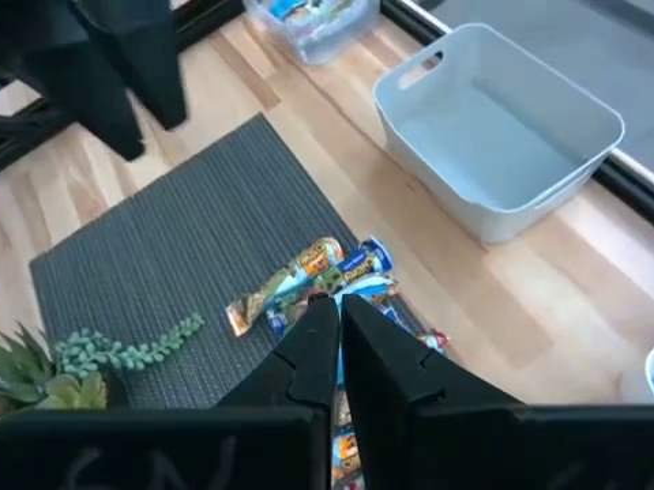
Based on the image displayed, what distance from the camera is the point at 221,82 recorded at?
0.614 m

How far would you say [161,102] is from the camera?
15.4 centimetres

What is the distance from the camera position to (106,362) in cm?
41.3

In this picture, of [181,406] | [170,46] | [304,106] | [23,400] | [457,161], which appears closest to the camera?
[170,46]

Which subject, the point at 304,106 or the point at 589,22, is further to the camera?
the point at 589,22

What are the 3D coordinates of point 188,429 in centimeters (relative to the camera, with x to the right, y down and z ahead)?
(-1.1, 1.4, 3.3)

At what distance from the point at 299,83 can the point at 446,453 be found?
22.88 inches

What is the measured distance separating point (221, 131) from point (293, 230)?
0.189 m

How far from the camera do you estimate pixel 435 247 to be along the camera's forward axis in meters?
0.445

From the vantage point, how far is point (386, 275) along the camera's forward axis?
426mm

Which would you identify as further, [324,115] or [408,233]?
[324,115]

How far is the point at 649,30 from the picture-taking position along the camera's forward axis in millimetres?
1544

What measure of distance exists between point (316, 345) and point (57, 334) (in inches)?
20.52

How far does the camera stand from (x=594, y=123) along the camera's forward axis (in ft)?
1.306

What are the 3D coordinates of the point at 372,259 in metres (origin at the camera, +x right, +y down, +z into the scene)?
(0.043, 0.014, 0.431)

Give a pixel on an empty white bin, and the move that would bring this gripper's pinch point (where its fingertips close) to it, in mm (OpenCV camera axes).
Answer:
(497, 123), offset (179, -149, 374)

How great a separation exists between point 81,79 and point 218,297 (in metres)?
0.323

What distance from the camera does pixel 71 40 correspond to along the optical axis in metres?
0.172
